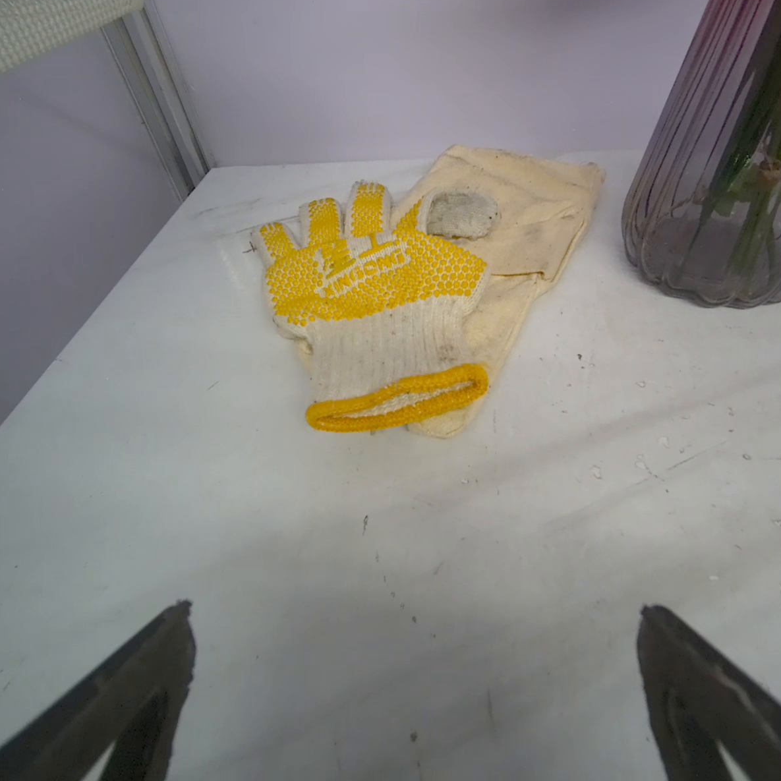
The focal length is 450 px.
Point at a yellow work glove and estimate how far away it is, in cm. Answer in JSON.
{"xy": [376, 293], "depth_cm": 22.8}
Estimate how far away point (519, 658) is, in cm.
14.4
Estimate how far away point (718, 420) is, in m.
0.193
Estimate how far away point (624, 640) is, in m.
0.144
